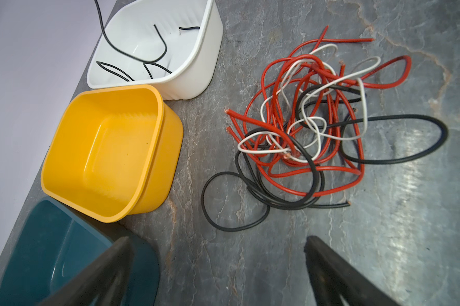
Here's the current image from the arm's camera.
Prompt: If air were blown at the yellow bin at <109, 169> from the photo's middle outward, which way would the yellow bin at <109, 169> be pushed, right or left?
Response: left

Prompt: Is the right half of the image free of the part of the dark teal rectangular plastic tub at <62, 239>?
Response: yes

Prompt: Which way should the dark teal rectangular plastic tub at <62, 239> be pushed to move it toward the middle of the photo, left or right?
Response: right

